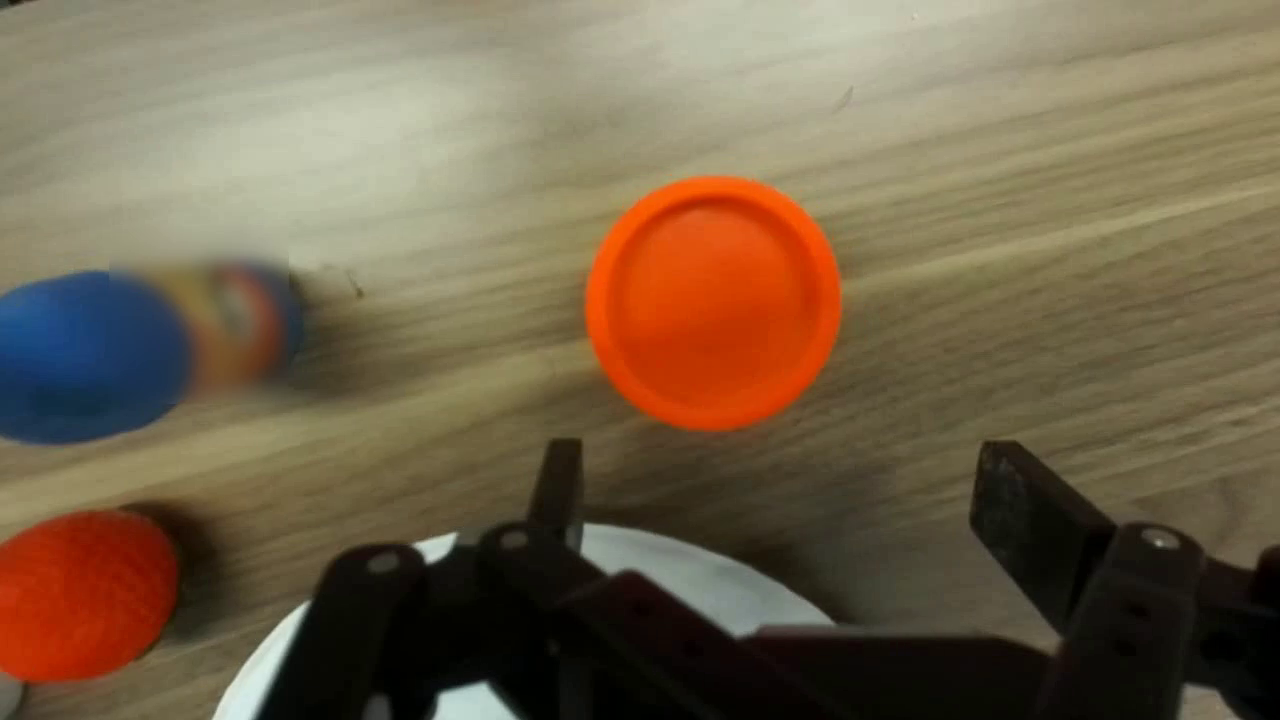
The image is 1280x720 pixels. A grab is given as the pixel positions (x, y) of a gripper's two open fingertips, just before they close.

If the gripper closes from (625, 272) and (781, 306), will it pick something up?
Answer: No

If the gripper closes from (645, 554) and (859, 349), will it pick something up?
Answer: No

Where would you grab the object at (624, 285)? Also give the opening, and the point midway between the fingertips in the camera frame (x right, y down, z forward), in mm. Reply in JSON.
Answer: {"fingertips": [[587, 391], [824, 189]], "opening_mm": 74, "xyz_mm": [14, -17, 175]}

